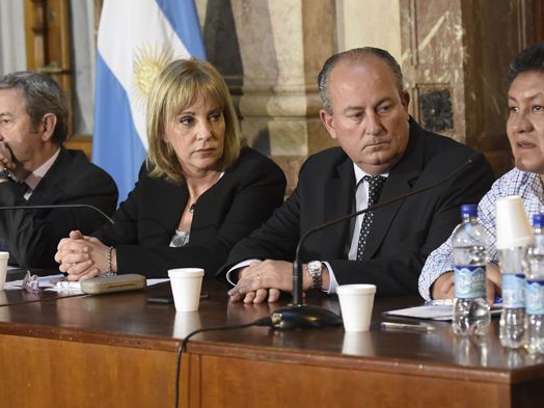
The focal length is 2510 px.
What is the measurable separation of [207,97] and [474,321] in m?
3.01

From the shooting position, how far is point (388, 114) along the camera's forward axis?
690cm

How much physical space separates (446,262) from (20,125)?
324cm

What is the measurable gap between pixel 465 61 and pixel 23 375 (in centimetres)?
415

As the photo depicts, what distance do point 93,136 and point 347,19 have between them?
1591mm

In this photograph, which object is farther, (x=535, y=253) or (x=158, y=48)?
(x=158, y=48)

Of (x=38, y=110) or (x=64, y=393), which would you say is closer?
(x=64, y=393)

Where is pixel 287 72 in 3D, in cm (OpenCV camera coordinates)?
(6, -57, 1083)

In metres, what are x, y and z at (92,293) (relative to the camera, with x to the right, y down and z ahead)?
(-0.49, 0.24, 6.86)

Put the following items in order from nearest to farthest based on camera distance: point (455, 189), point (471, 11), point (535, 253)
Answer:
point (535, 253) → point (455, 189) → point (471, 11)

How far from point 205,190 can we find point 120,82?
3.27 meters

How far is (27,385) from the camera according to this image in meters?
5.81

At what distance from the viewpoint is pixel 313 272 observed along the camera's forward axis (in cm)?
646

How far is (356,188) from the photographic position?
7151mm

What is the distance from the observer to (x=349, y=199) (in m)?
7.16

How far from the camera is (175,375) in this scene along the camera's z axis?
203 inches

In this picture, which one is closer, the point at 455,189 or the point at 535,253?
the point at 535,253

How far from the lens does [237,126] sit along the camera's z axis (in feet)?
26.5

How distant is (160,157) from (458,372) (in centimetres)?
402

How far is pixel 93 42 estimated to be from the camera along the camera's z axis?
13635mm

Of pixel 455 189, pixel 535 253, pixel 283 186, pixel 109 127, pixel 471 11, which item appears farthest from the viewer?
pixel 109 127

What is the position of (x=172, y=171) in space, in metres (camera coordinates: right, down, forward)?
(-0.33, -0.11, 8.24)

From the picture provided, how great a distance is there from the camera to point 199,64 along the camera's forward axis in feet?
26.5
